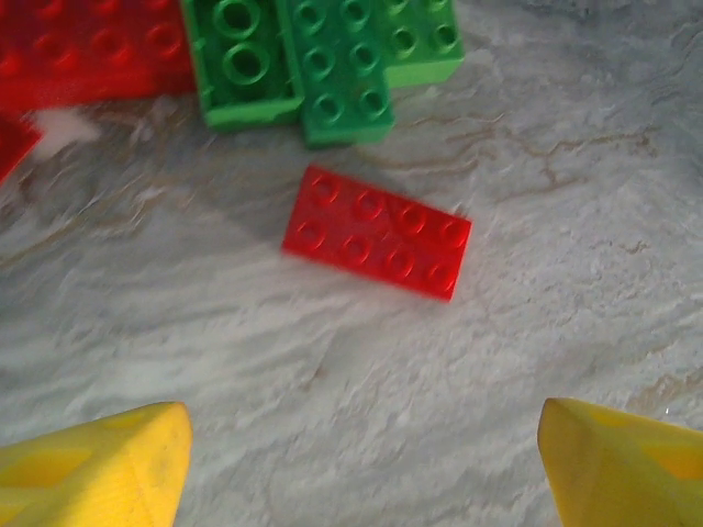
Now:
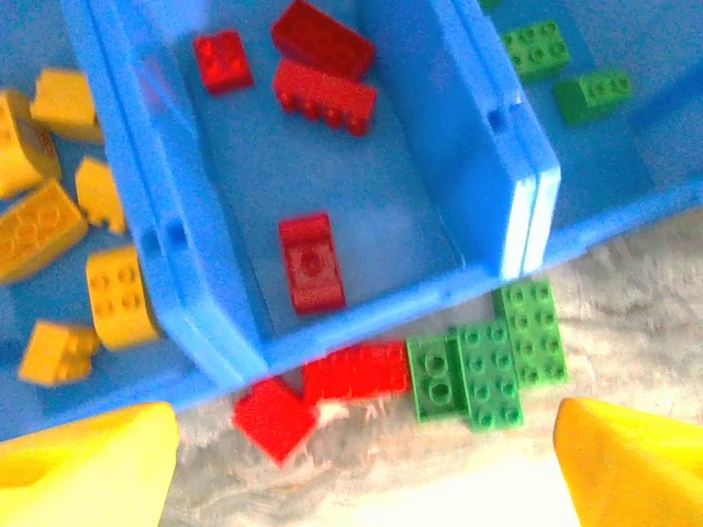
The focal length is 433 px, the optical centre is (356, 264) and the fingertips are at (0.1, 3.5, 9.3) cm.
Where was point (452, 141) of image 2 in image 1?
out of view
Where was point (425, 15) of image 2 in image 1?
out of view
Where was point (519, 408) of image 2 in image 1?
[383, 91]
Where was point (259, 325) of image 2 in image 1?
out of view
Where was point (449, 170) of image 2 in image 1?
out of view
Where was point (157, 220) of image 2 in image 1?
out of view
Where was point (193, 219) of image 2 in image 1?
out of view
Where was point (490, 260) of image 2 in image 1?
out of view
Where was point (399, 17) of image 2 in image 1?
out of view
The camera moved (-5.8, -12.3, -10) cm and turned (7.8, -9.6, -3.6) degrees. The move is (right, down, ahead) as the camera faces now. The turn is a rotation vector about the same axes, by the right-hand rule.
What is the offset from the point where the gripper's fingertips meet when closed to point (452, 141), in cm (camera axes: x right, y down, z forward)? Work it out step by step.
In image 1: out of view, so can't triangulate
Estimated depth: about 22.3 cm
Right of the camera = (x - centre x) * depth / focal length = (452 - 356) * 22.3 / 433 = 4.9 cm
Down from the camera = (y - centre y) * depth / focal length = (141 - 264) * 22.3 / 433 = -6.3 cm
Offset = (right, down, depth) - fingertips = (4.9, -6.3, 22.3) - (0.1, 3.5, 9.3) = (4.8, -9.8, 13.0) cm
Would closing now pinch that exact spot? no
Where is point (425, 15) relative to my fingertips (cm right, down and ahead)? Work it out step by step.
In image 1: out of view, so can't triangulate
Estimated depth: about 20.0 cm
Right of the camera = (x - centre x) * depth / focal length = (425 - 356) * 20.0 / 433 = 3.2 cm
Down from the camera = (y - centre y) * depth / focal length = (15 - 264) * 20.0 / 433 = -11.5 cm
Offset = (right, down, depth) - fingertips = (3.2, -11.5, 20.0) - (0.1, 3.5, 9.3) = (3.1, -15.0, 10.7) cm
Would closing now pinch that exact spot? no
